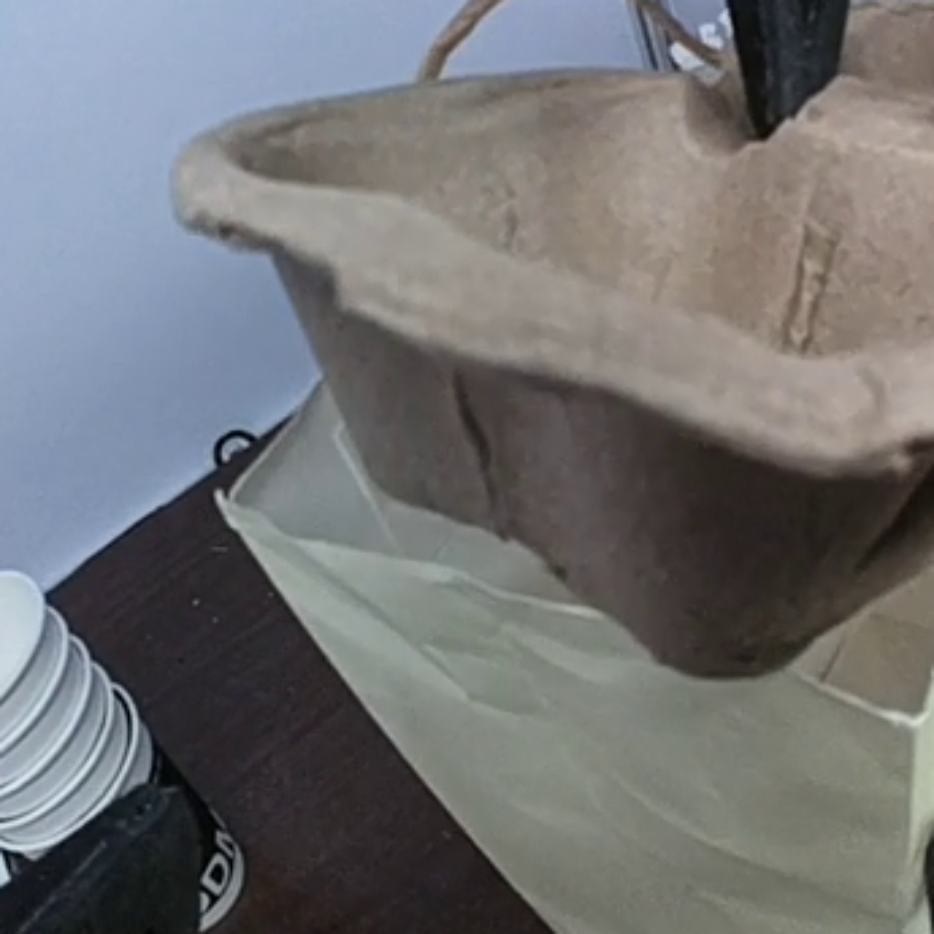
Would a 270 mm advance of the TCP along its approach vector fall short of the white cup @ (25, 753)? Answer yes or no.
Answer:
No.
Estimate how far the white cup @ (25, 753) sits to the left or right of the gripper tips. [millimetres] Roughly is fine. Positive means right.
Answer:
-192
